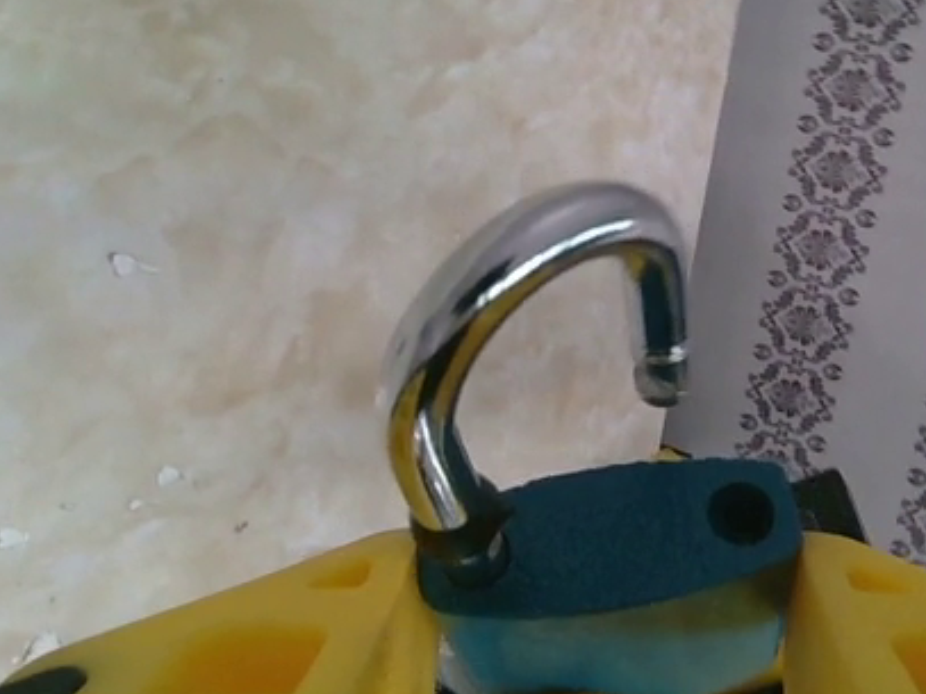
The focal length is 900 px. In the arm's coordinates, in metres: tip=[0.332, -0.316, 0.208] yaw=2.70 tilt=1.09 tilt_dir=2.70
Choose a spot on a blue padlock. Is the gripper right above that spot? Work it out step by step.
Blue padlock: at (617, 581)
Spot straight below the gripper: (607, 579)
Error right in the image ≈ -0.007 m
Error up in the image ≈ 0.007 m
Image right, in the arm's axes = (cos(yaw), sin(yaw)) = (cos(2.70), sin(2.70)) = (-0.904, 0.427)
Image up, in the arm's axes = (-sin(yaw), cos(yaw)) = (-0.427, -0.904)
Move = error right × image right + error up × image up = -0.007 × (-0.904, 0.427) + 0.007 × (-0.427, -0.904) = (0.003, -0.009) m
New position = tip + move = (0.332, -0.316) + (0.003, -0.009) = (0.335, -0.325) m
Distance to move = √(0.003² + (-0.009)²) = 0.009 m
Lined up (within 0.02 m)? 0.009 < 0.02, so yes
